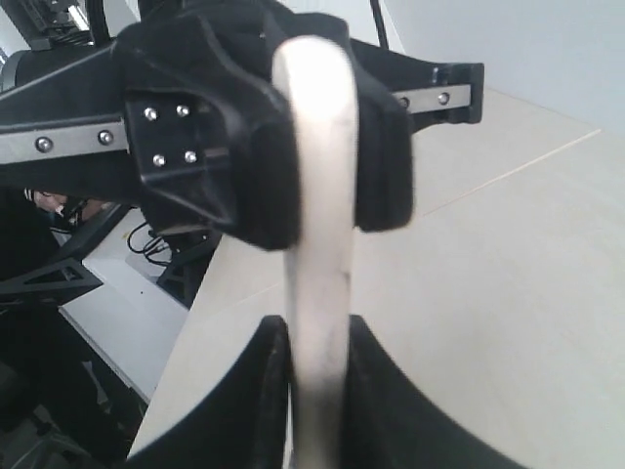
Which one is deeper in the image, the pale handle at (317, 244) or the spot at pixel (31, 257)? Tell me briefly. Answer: It's the spot at pixel (31, 257).
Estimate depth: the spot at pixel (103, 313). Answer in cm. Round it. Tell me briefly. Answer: I'd say 129 centimetres.
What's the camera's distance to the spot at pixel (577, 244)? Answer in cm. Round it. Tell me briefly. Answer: Maybe 50 centimetres.
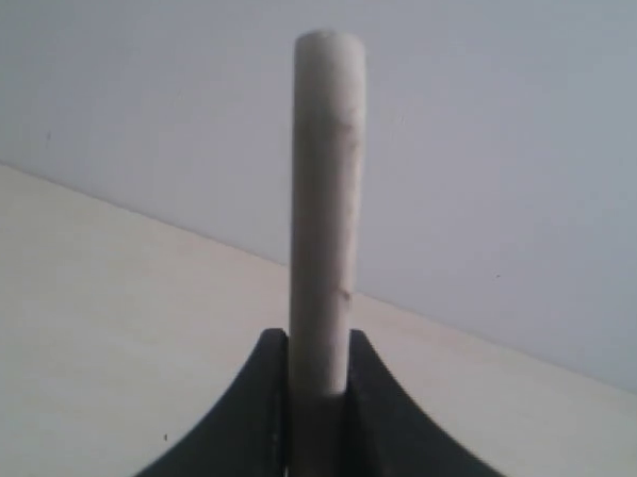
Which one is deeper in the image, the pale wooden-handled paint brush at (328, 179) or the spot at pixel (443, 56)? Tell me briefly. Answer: It's the spot at pixel (443, 56).
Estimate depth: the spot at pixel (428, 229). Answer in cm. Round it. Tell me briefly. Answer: I'd say 51 centimetres.
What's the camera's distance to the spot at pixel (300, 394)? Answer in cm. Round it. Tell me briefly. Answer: Maybe 9 centimetres.
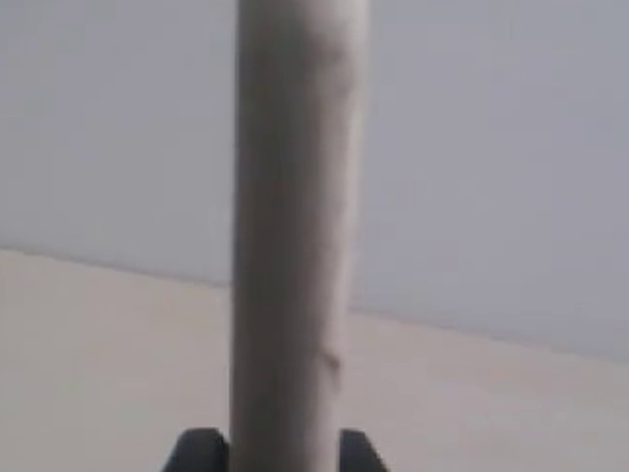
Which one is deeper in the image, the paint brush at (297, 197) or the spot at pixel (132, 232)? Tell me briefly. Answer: It's the spot at pixel (132, 232).
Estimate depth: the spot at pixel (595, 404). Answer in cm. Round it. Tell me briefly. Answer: I'd say 54 centimetres.
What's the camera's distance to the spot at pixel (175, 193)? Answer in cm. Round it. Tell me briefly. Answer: Maybe 51 centimetres.
